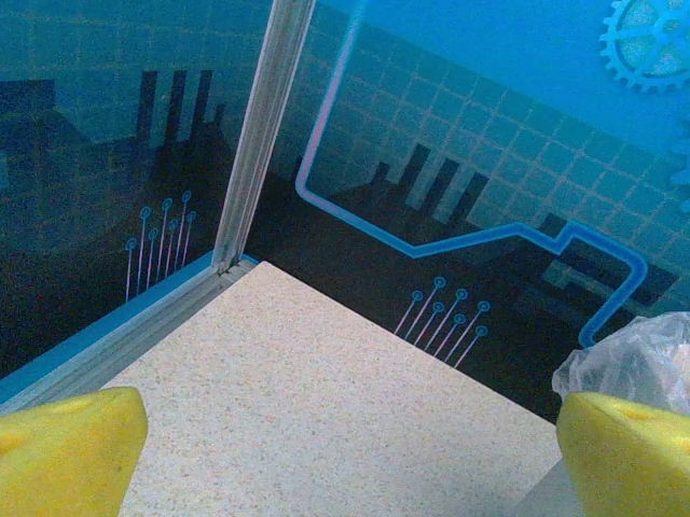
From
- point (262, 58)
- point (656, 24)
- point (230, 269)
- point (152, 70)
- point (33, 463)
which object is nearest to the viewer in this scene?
point (33, 463)

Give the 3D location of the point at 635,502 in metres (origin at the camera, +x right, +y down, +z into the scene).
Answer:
(0.048, 0.041, 0.069)

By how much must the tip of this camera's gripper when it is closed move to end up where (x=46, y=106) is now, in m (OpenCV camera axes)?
(-0.237, -0.154, 0.235)

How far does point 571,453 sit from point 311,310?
0.59 metres

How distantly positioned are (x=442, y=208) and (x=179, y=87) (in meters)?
0.36

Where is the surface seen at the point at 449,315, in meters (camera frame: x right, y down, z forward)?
(0.161, 0.089, 0.650)

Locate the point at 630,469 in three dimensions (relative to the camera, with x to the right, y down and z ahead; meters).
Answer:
(0.048, 0.036, 0.070)

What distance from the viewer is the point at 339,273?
69.2 centimetres

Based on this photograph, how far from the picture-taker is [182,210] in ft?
1.89

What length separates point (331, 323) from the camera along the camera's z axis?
0.66 metres

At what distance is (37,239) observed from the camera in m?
0.38

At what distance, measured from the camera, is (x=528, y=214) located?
55.3cm

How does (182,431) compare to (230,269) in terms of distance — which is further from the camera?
(230,269)

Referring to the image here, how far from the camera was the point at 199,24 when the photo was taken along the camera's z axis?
0.43 m

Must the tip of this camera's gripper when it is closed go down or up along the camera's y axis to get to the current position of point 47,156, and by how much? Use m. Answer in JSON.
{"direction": "up", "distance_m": 0.120}

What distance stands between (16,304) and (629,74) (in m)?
0.68

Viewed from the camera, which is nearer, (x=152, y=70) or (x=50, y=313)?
(x=152, y=70)

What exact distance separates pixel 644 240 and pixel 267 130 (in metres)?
0.52

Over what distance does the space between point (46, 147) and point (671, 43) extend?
0.61 metres

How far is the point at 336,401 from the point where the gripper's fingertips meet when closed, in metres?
0.48

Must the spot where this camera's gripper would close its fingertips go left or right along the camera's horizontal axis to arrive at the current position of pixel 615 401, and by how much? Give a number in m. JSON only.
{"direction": "right", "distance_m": 0.053}

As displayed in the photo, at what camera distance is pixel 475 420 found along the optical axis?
0.60m

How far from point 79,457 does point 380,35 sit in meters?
0.56

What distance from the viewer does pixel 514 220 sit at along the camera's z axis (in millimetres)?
562

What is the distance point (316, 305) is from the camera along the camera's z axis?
0.68 metres

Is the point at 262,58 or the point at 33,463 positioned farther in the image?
the point at 262,58

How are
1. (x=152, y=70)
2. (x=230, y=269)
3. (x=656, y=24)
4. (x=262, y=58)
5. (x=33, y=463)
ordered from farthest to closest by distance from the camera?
(x=230, y=269)
(x=262, y=58)
(x=656, y=24)
(x=152, y=70)
(x=33, y=463)
